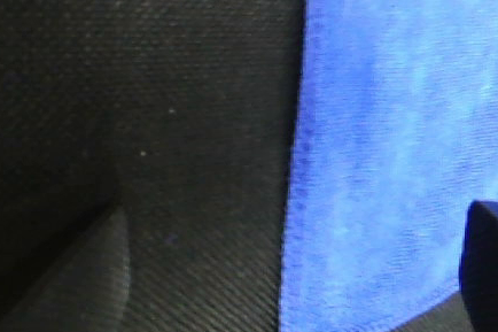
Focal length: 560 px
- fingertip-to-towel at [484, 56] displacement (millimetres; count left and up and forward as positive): -64, 17, 78
